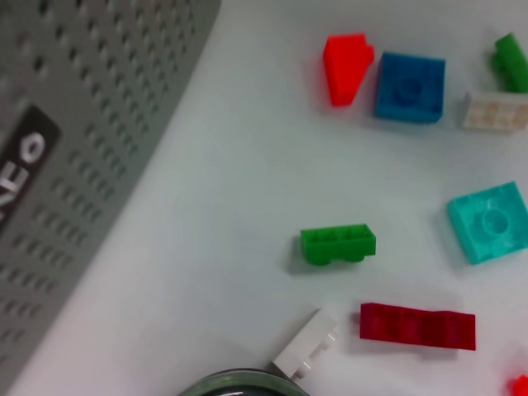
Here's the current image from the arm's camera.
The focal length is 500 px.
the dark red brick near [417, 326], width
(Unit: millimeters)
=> About 16 millimeters
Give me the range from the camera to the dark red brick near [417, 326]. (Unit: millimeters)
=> About 222 millimeters
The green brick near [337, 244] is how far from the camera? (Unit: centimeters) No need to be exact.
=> About 22 centimeters
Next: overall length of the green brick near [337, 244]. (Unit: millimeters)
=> About 33 millimeters
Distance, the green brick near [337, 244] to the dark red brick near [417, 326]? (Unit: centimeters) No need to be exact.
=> About 5 centimeters
